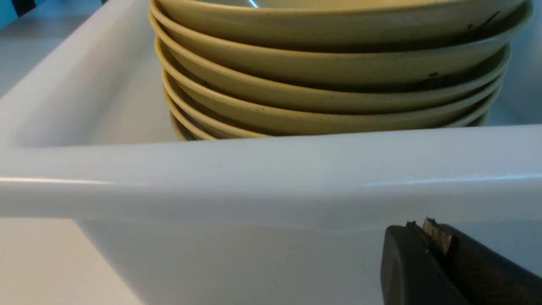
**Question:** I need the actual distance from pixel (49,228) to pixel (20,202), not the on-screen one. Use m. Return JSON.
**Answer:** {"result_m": 0.211}

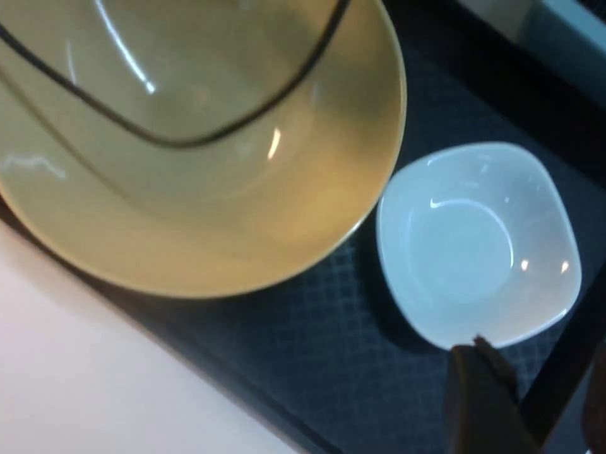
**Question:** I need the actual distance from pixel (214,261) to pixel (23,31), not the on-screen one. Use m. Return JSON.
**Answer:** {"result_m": 0.169}

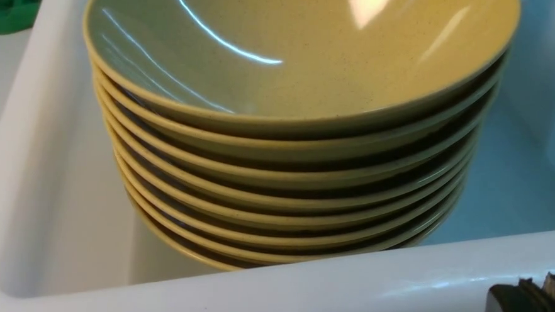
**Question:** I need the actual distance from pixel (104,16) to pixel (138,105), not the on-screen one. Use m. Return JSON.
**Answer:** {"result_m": 0.081}

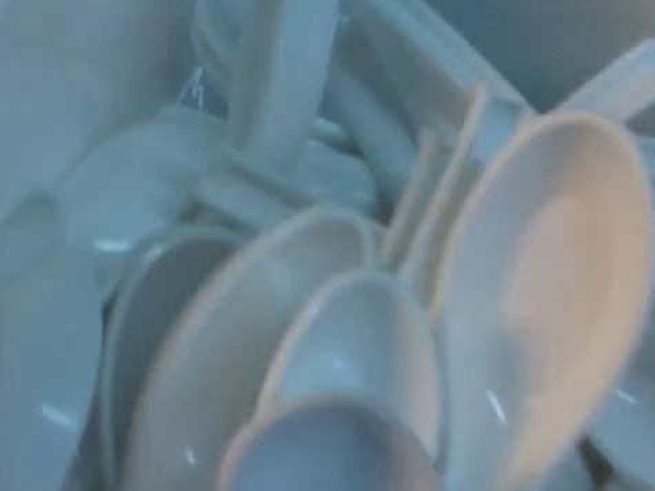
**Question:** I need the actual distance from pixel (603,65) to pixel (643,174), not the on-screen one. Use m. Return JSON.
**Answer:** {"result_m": 0.047}

